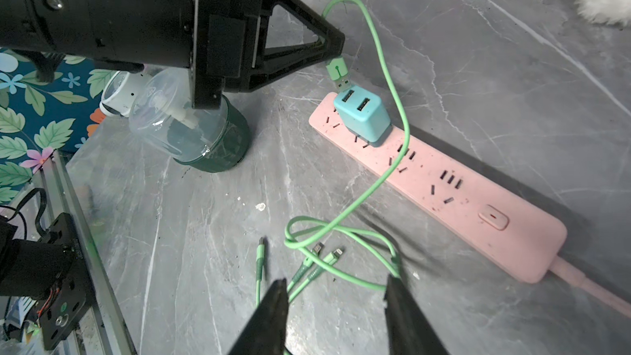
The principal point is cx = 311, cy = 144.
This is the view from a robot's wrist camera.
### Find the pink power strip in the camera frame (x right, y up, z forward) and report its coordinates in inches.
(4.9, -2.4, 7.0)

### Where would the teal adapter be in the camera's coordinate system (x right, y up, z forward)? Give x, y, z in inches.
(1.0, 0.9, 8.7)

